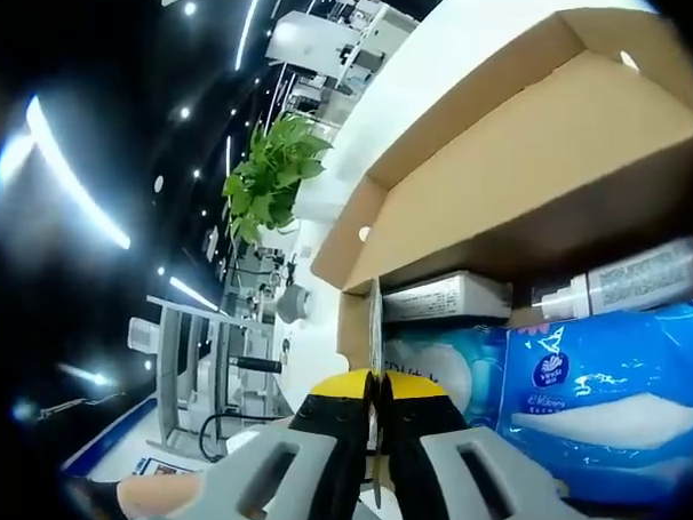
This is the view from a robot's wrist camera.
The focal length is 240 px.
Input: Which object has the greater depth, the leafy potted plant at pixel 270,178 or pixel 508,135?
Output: The leafy potted plant at pixel 270,178 is deeper.
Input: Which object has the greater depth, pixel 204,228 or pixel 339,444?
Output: Pixel 204,228 is deeper.
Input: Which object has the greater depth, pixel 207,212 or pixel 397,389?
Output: Pixel 207,212 is deeper.
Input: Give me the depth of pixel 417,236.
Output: About 0.155 m from the camera.
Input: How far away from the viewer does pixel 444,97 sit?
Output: Around 0.165 m.
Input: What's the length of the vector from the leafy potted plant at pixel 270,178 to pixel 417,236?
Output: About 0.479 m.
